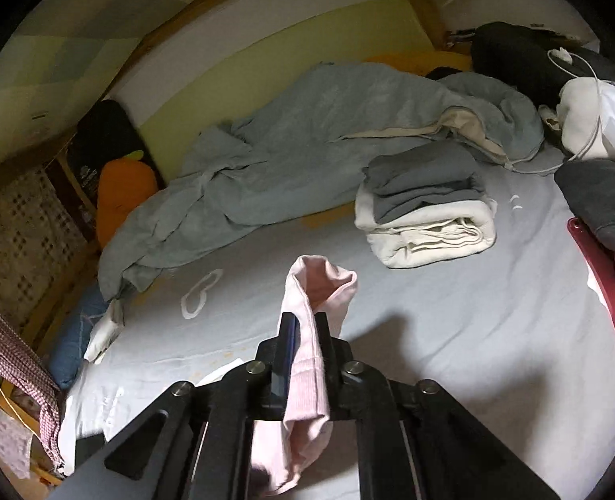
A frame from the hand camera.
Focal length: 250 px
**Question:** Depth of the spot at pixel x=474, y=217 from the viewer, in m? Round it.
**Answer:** Roughly 0.22 metres.

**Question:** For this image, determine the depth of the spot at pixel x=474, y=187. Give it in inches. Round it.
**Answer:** Roughly 9 inches.

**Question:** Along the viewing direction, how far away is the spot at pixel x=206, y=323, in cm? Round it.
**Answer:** Roughly 38 centimetres.

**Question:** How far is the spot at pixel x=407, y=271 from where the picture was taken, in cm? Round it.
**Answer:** Roughly 27 centimetres.

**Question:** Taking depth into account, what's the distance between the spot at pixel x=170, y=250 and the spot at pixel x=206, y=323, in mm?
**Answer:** Roughly 405 millimetres.

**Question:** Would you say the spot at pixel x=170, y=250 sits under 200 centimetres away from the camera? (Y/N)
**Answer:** Y.

